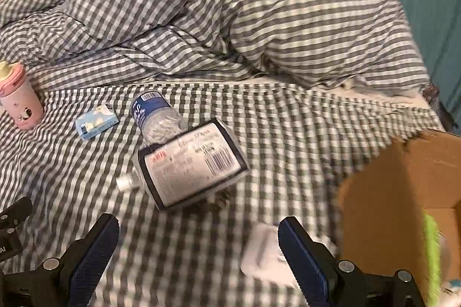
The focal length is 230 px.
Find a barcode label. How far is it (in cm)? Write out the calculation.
Pixel: (219, 162)
Edge pixels: (208, 167), (231, 155)
Size in the image = sqrt((231 - 208)^2 + (167 - 155)^2) = 26 px
Real size ≈ 3.0 cm
Distance = focal length * real size / size in the image = 230 * 3.0 / 26 = 26.5 cm
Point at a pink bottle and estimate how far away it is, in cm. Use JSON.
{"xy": [11, 86], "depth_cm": 33.1}
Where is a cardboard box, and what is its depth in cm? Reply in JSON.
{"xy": [383, 189], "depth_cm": 16.0}
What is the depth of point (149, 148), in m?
0.277
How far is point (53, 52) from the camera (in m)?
0.392
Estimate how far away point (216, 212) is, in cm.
28.0
